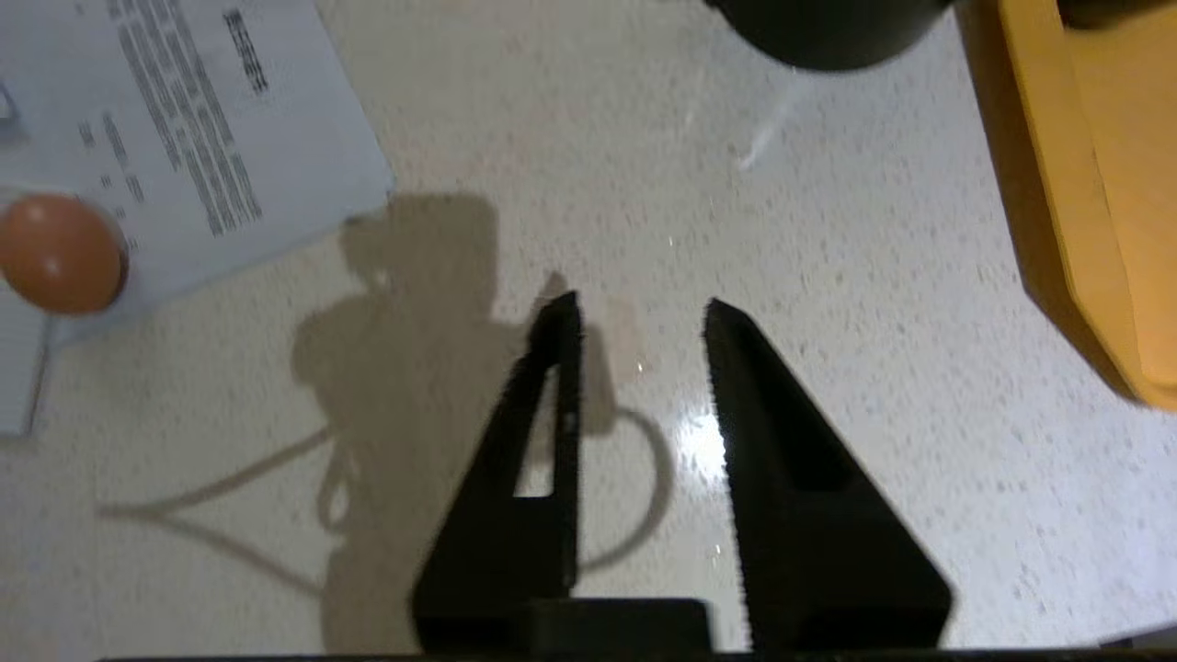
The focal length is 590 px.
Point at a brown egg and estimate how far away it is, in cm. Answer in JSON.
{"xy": [62, 263], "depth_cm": 27.1}
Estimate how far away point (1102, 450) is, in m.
0.301
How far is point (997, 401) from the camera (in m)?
0.302
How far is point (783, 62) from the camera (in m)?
0.304
